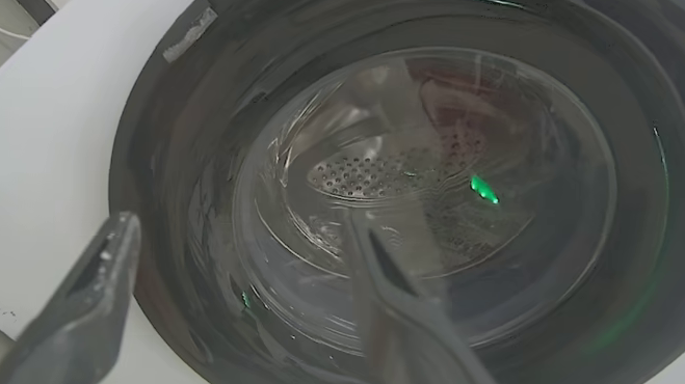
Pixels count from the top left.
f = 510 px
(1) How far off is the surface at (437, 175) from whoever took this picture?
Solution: 49 cm
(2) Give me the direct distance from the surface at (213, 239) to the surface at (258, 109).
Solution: 13 cm
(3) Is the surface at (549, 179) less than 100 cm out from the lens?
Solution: Yes
